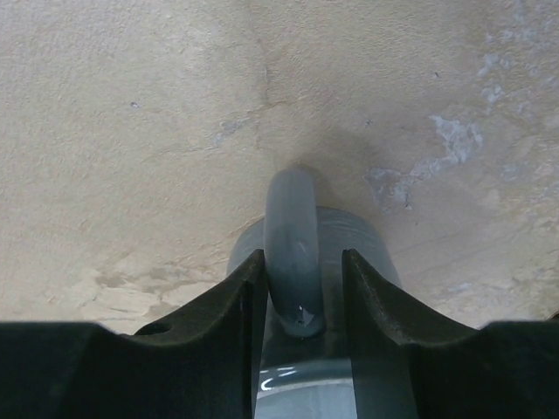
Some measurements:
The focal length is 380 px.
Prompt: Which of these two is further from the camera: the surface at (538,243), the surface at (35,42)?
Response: the surface at (538,243)

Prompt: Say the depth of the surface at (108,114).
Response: 15.3 cm

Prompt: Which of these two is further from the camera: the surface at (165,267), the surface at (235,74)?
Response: the surface at (165,267)

